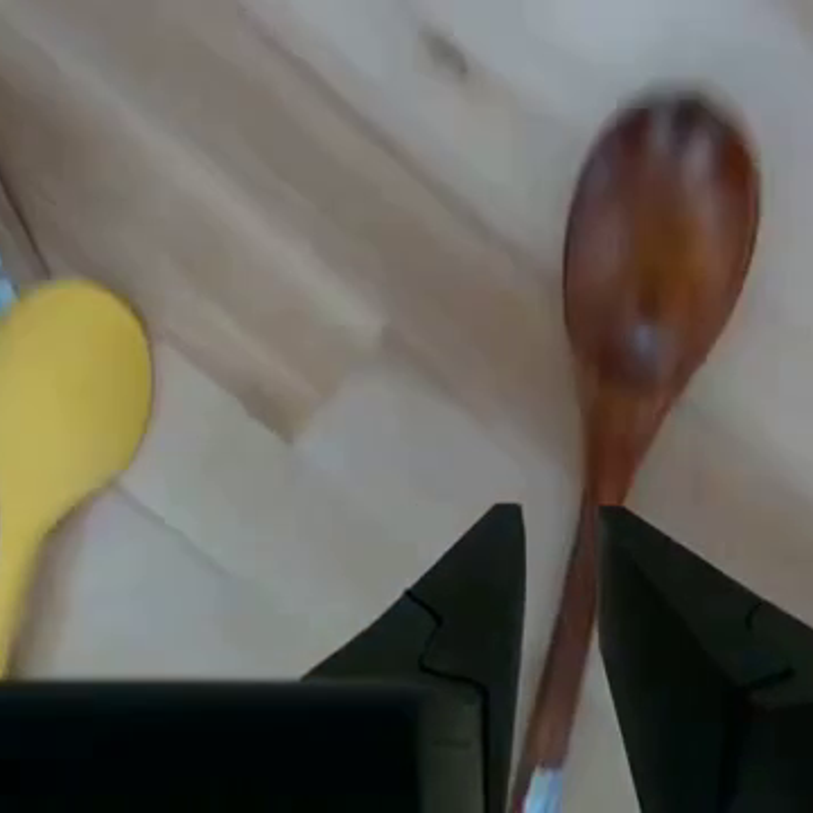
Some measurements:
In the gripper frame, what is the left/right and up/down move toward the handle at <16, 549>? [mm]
142 mm left; 51 mm down
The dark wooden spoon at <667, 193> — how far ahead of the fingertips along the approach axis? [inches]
approx. 2.5 in
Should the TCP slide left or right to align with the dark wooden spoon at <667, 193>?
right
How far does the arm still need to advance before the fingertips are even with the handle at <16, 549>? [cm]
approx. 7.8 cm
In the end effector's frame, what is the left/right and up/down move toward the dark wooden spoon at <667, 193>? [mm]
26 mm right; 44 mm up
